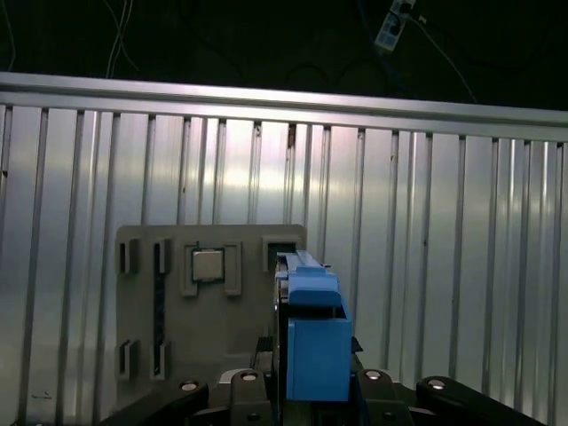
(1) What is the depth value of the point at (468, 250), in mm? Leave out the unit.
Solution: 407
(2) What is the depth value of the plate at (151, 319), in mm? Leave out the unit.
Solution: 380
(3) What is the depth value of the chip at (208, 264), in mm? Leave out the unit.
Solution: 377
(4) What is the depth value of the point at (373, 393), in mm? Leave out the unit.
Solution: 102
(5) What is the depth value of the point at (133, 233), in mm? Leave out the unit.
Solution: 383
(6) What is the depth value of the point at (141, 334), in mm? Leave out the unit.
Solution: 380
